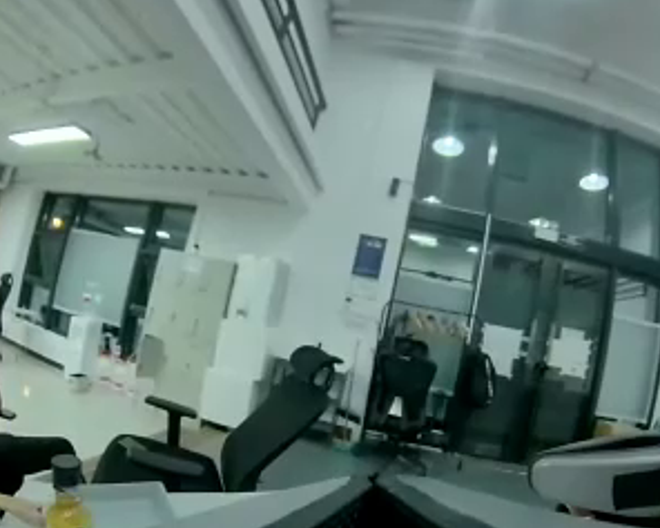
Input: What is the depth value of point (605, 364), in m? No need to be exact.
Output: 3.04
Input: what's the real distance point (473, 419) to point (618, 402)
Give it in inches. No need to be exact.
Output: 73
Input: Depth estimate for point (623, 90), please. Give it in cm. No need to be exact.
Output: 317
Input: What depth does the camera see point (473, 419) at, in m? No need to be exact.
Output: 3.14
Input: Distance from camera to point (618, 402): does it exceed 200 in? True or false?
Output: false
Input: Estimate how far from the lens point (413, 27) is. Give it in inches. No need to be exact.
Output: 141
